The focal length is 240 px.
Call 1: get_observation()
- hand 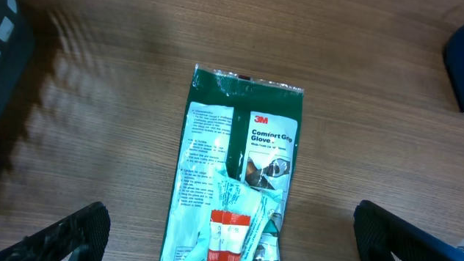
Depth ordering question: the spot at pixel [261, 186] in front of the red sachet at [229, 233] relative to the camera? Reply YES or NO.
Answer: NO
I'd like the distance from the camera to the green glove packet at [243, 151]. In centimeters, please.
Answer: 26.7 centimeters
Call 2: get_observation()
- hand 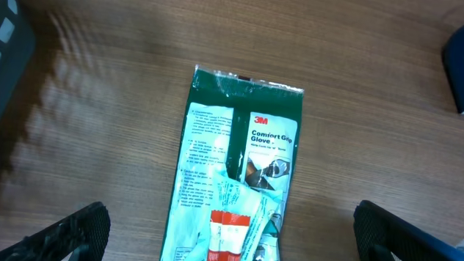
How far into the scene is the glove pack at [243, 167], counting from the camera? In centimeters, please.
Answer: 26.5 centimeters
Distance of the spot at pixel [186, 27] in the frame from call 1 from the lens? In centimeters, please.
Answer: 30.2 centimeters
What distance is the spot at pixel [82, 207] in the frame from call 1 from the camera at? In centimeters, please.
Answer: 25.0 centimeters
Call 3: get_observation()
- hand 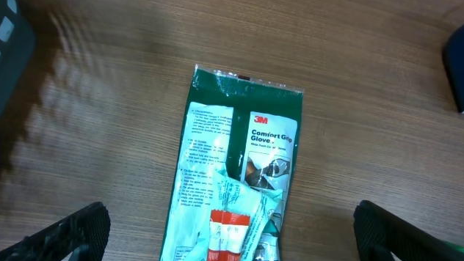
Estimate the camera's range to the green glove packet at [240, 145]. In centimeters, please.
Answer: 26.8 centimeters
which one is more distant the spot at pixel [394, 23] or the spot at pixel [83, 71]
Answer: the spot at pixel [394, 23]
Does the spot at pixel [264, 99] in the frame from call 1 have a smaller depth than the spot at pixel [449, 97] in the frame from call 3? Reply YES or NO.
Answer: YES
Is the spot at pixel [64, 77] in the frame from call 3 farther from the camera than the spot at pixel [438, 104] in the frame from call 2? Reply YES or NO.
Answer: NO
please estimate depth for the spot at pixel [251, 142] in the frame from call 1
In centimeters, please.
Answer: 27.0 centimeters
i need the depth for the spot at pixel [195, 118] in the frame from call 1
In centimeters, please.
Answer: 27.0 centimeters
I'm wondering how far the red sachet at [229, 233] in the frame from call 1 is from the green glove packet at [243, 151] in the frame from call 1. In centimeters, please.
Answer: 9.4 centimeters
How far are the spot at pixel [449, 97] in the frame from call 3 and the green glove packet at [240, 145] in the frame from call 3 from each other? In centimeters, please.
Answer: 31.5 centimeters
